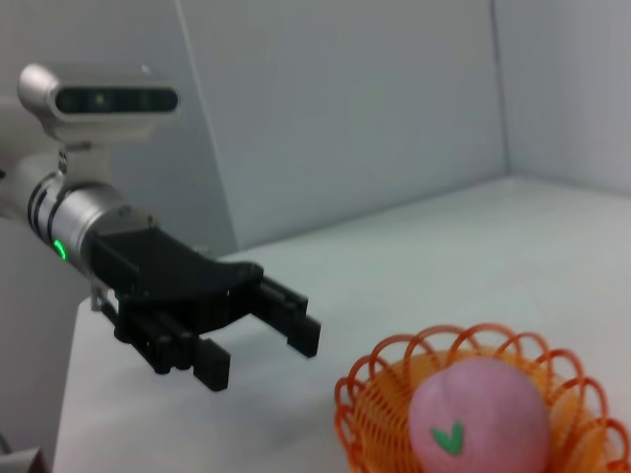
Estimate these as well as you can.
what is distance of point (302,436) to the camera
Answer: 0.393 meters.
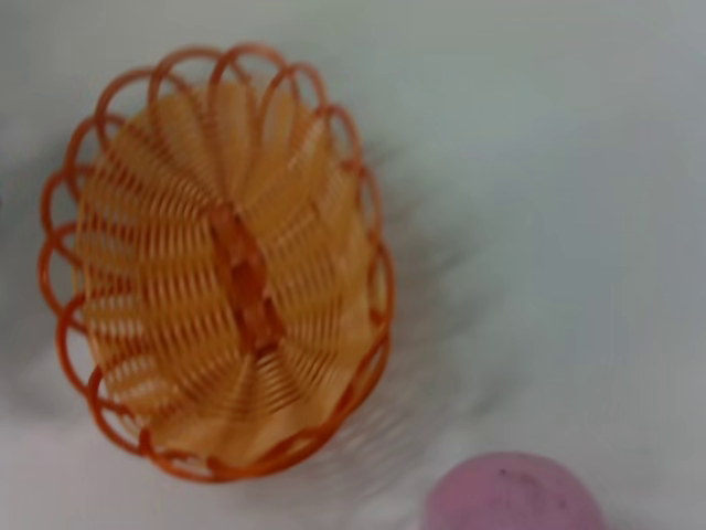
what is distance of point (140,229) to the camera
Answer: 0.279 meters.
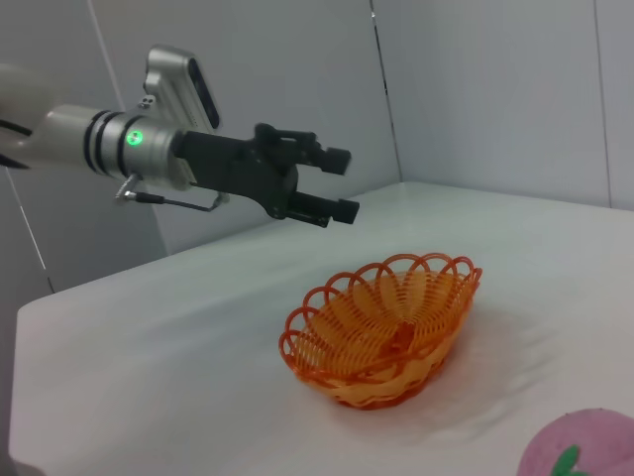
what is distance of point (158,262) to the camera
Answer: 0.823 meters.
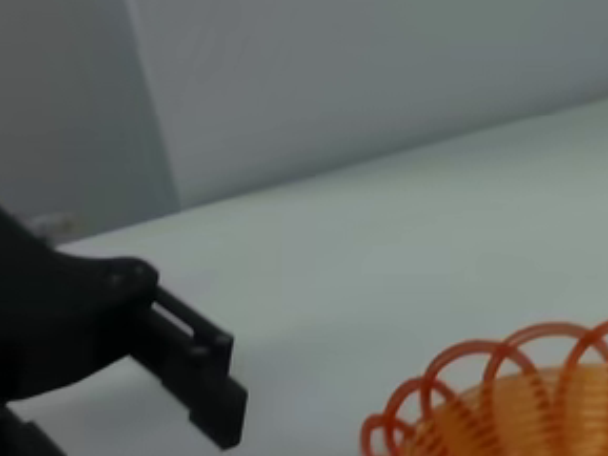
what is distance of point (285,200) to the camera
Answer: 0.835 meters.
